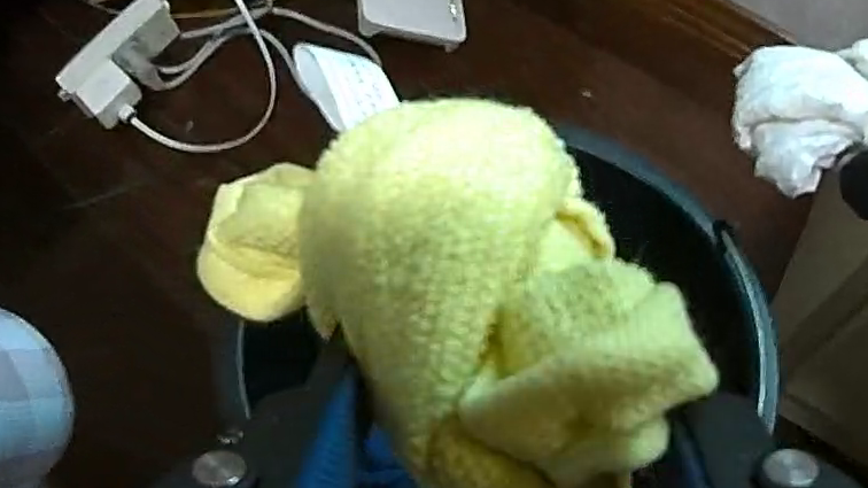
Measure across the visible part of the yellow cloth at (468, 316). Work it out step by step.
Real size ≈ 4.9 cm
Edges: (378, 417), (580, 193)
Size in the image = √((580 − 378)² + (417 − 193)²) = 302 px
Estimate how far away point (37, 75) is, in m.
0.630
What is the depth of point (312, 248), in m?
0.109
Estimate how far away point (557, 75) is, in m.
0.739
